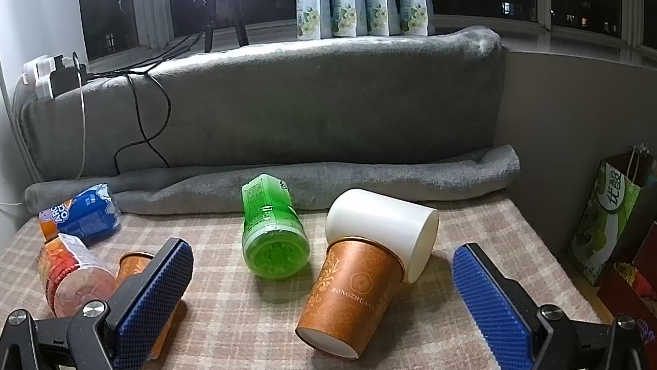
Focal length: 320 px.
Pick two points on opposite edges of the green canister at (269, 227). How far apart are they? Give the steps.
Actual span ~ 5.8 cm
Opposite edges: (242, 238), (298, 217)
Span in pixels = sqrt((298 - 242)**2 + (238 - 217)**2) = 60 px
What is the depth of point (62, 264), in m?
0.204
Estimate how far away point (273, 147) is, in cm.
42.5
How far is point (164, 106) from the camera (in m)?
0.395
